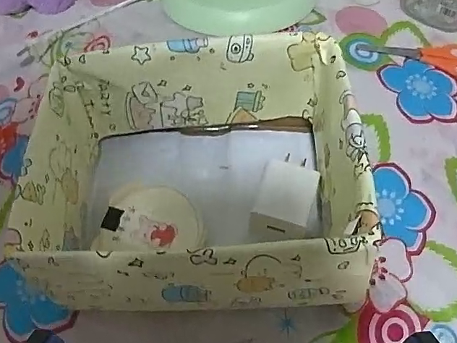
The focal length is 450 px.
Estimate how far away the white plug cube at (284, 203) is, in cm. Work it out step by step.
Real span ~ 3.9 cm
Edges: (256, 197), (311, 210)
Span in the image = sqrt((311 - 256)**2 + (210 - 197)**2) = 57 px
Depth = focal length * real span / span in the image = 450 * 3.9 / 57 = 30.8 cm
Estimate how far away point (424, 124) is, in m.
0.367
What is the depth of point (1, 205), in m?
0.347
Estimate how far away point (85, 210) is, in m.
0.322
